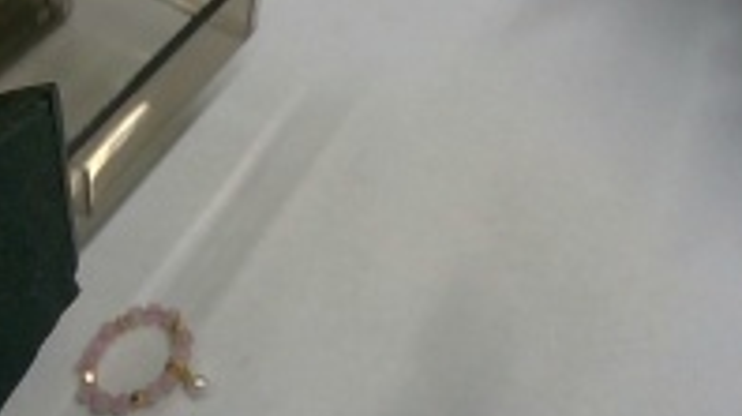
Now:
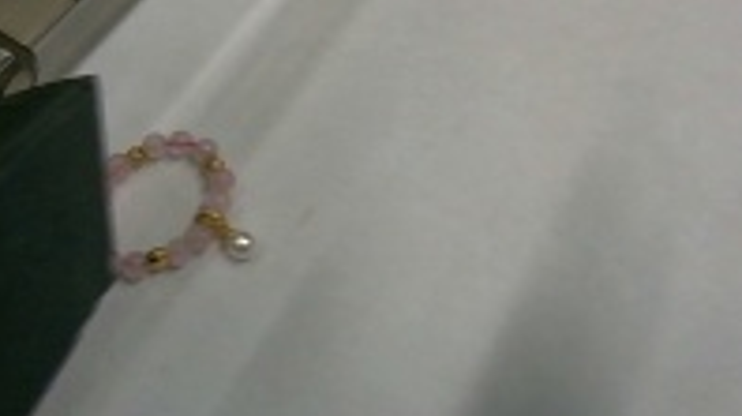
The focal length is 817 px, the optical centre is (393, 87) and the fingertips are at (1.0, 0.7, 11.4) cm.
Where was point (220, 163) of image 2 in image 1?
[183, 326]
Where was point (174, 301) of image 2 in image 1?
out of view
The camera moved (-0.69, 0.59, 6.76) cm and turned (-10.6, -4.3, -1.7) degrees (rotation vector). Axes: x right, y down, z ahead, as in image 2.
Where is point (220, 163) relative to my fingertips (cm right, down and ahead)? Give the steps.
In image 1: (183, 326)
Lens distortion: small
Without the rotation = (183, 326) rotated by (10.6, 4.3, 1.7) degrees = (249, 161)
Parallax in x = 249 − 220 = 29 px
Pixels from centre = 249 − 393 = -144 px
Depth = (focal length × move right − pixels from centre × move ahead) / parallax = (817 × (-0.69) − (-144) × 6.76) / 29 = (-563.73 − (-973.44)) / 29 = 409.71 / 29 = 14.1 cm
Right of the camera = (x − centre x) × depth / focal length = (220 − 393) × 14.1 / 817 = -3.0 cm
Down from the camera = (y − centre y) × depth / focal length = (163 − 87) × 14.1 / 817 = 1.3 cm
Offset = (right, down, depth) − fingertips = (-3.0, 1.3, 14.1) − (1.0, 0.7, 11.4) = (-4.0, 0.6, 2.7) cm
Would the fingertips close on that exact spot? no
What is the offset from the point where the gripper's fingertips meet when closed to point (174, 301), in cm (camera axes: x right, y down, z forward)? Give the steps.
In image 1: out of view, so can't triangulate
Estimated depth ≈ 13.4 cm
Right of the camera = (x − centre x) × depth / focal length = (174 − 393) × 13.4 / 817 = -3.6 cm
Down from the camera = (y − centre y) × depth / focal length = (301 − 87) × 13.4 / 817 = 3.5 cm
Offset = (right, down, depth) − fingertips = (-3.6, 3.5, 13.4) − (1.0, 0.7, 11.4) = (-4.6, 2.8, 2.0) cm
Would the fingertips close on that exact spot? no
